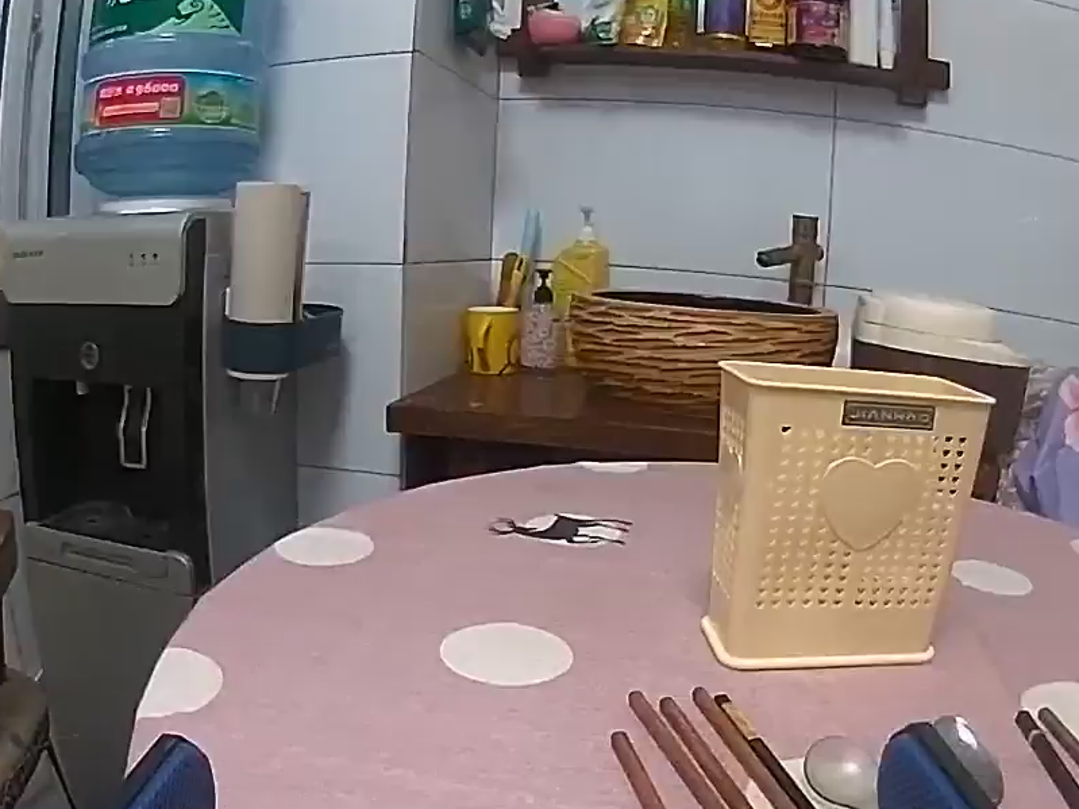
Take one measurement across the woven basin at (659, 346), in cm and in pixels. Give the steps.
True size ≈ 34.8 cm
Edges: (572, 339), (827, 364)
Size in the image = sqrt((827 - 572)^2 + (364 - 339)^2) = 256 px
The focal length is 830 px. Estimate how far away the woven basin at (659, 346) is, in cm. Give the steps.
Distance = focal length * true size / size in the image = 830 * 34.8 / 256 = 112.8 cm
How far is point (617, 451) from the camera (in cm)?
104.5
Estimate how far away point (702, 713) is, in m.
0.390
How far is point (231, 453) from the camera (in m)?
1.013
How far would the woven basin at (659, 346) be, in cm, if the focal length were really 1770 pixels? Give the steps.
Distance = focal length * true size / size in the image = 1770 * 34.8 / 256 = 240.6 cm
